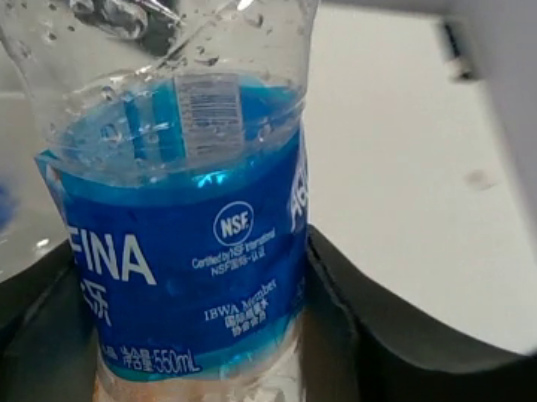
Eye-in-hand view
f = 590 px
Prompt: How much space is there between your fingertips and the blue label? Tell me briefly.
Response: My estimate: 42 mm.

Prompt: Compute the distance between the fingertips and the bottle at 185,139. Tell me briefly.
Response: About 51 mm straight-line.

